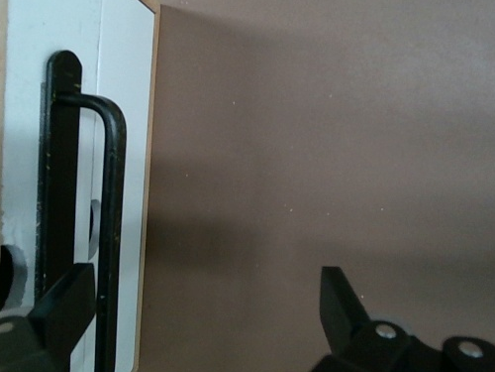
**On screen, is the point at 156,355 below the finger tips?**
yes

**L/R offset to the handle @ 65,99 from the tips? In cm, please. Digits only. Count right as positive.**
-6.8

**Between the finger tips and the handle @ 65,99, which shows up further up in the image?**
the handle @ 65,99

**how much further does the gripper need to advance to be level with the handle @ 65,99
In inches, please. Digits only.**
0.9

